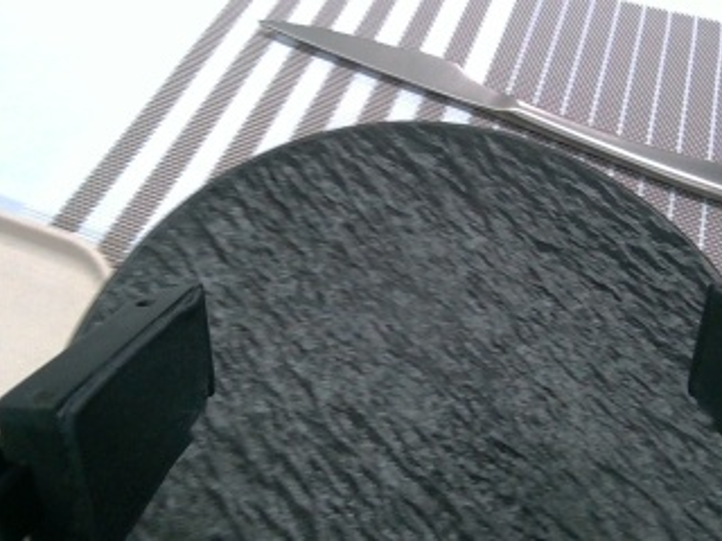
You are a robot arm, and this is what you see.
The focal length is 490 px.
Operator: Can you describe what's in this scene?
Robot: A large, round, dark piece with a rough, stone-like surface sits on a striped mat, with a metal knife lying just behind it. Part of a pale, round-cornered object shows at the left, and dark gripper fingers reach in from both sides.
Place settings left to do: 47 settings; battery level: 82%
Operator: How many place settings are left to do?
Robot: 47 settings
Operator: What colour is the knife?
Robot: Silver.
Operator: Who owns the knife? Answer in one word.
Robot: Unknown
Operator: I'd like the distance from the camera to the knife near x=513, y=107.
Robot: 8.1 inches
